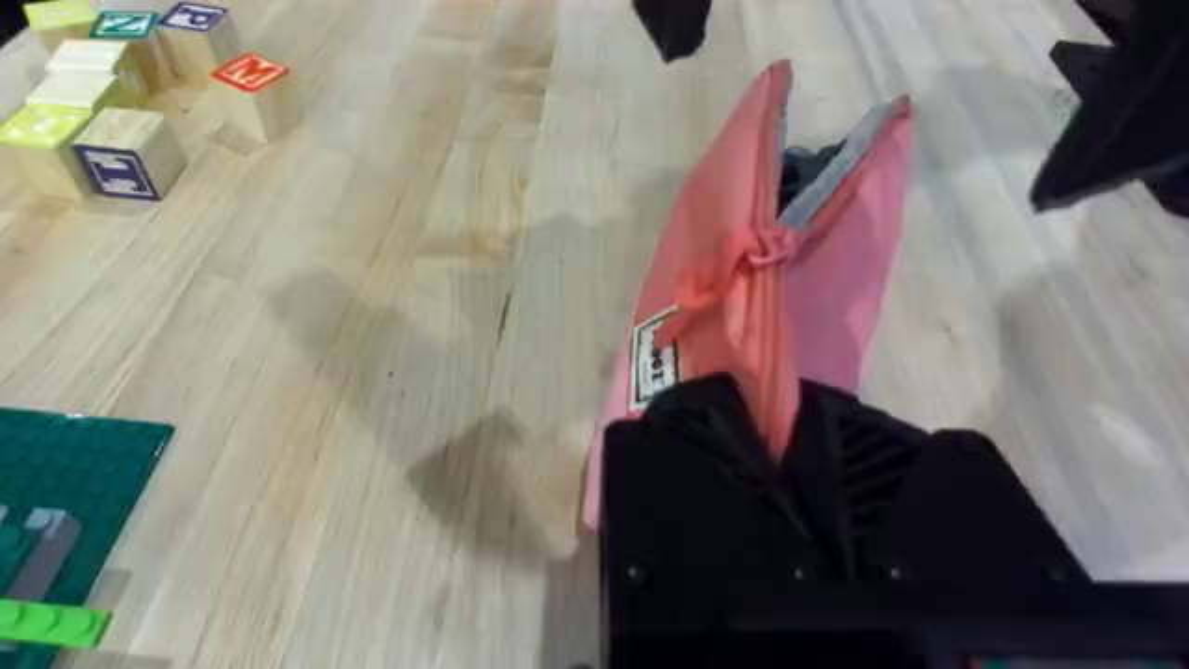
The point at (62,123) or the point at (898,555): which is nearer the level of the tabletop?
point at (62,123)
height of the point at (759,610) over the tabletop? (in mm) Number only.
142
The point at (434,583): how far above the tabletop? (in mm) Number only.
0
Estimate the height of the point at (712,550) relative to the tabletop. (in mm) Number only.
131
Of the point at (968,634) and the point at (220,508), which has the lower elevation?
point at (220,508)
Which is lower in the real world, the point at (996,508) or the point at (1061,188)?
point at (996,508)
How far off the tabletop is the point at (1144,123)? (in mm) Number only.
173
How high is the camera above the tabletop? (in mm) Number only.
229
